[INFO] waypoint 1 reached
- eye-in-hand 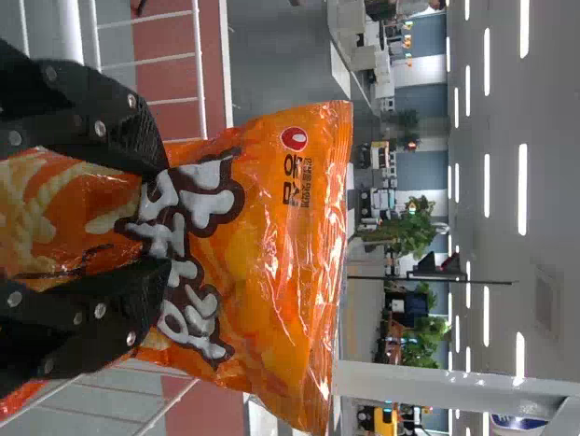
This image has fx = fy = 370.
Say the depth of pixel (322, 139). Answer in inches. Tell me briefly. Approximately 6.4 inches.
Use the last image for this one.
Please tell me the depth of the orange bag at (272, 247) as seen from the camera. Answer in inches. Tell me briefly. About 5.7 inches from the camera.
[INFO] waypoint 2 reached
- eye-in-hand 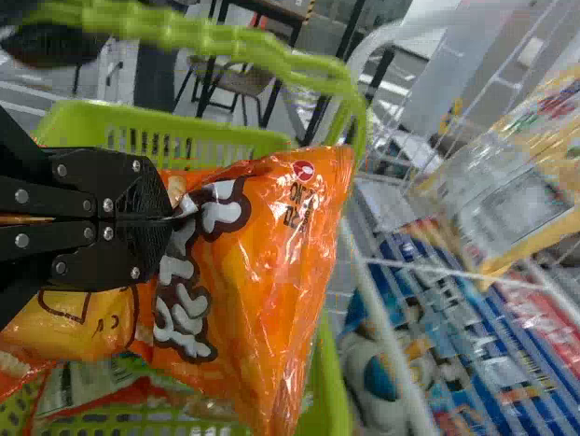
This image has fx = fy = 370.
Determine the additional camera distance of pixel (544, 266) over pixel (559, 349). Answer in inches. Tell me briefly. Estimated 2.9 inches.
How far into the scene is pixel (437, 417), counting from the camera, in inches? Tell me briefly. Depth: 14.4 inches.
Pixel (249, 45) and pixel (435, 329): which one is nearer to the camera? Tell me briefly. Pixel (249, 45) is closer.
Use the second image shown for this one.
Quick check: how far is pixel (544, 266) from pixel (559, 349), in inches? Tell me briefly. I get 4.3 inches.
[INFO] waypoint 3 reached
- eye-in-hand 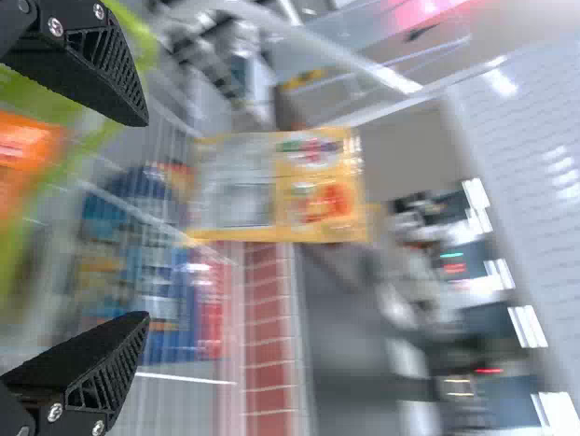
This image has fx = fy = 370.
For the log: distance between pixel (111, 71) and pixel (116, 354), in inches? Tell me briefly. Just about 3.7 inches.
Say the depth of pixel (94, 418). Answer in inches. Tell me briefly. About 4.3 inches.
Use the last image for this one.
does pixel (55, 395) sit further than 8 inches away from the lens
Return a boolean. False
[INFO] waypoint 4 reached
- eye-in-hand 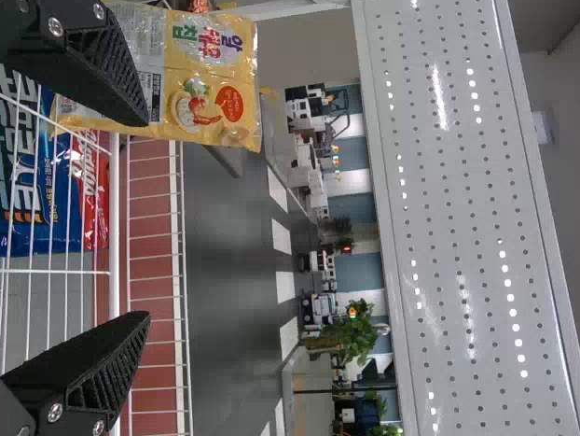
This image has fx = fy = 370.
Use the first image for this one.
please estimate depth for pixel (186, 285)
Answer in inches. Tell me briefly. It's roughly 6.1 inches from the lens.
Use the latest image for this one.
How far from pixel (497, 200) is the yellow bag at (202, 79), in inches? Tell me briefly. The distance is about 14.9 inches.
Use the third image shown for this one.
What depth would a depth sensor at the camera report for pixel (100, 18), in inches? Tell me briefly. The camera is 4.6 inches from pixel (100, 18).
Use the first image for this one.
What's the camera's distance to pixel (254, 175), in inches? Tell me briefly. Maybe 5.8 inches.
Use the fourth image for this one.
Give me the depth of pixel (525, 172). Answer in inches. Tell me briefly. 16.5 inches from the camera.
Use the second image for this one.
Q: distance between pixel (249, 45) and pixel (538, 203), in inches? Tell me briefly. Best guess: 12.5 inches.
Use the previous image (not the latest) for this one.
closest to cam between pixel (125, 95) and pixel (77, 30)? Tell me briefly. Pixel (77, 30) is closest.
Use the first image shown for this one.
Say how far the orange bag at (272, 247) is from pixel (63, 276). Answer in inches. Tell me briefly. Just about 3.6 inches.
